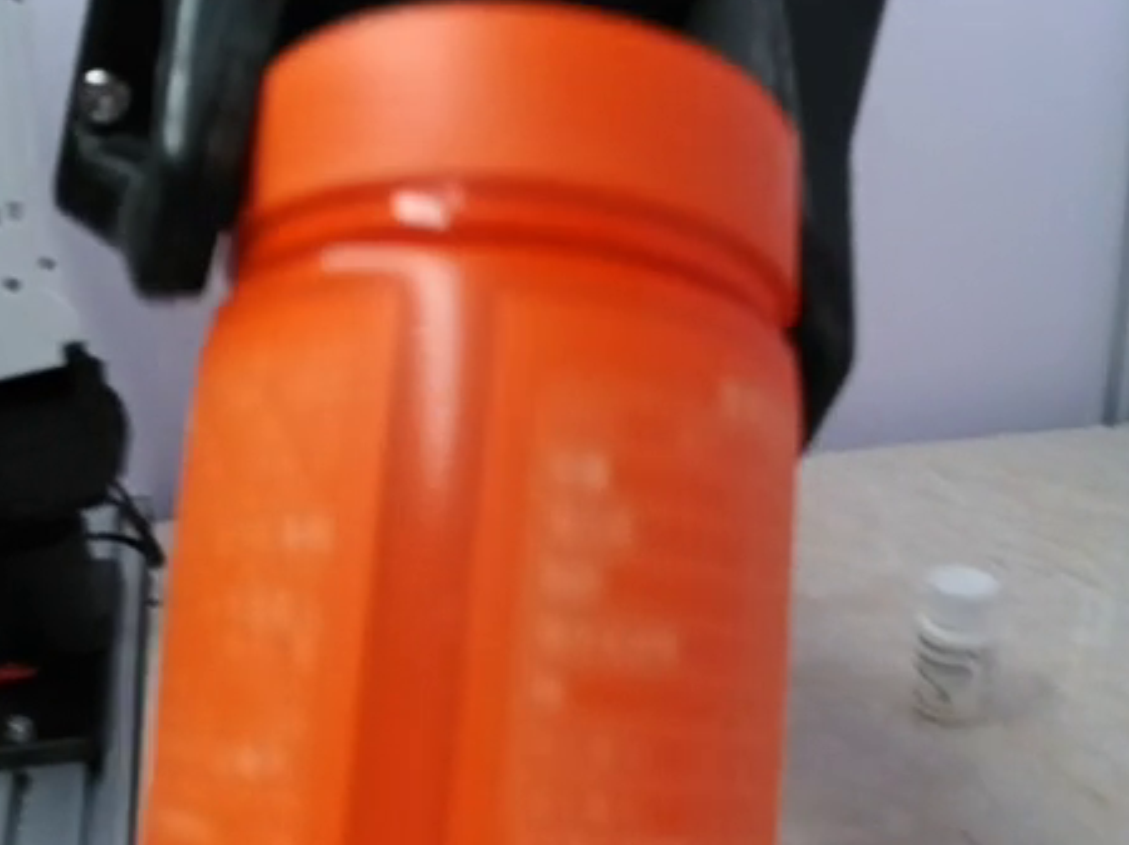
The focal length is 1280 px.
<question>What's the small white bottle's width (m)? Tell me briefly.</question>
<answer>Close to 0.032 metres.</answer>
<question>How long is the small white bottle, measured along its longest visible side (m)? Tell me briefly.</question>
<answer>Estimated 0.066 metres.</answer>
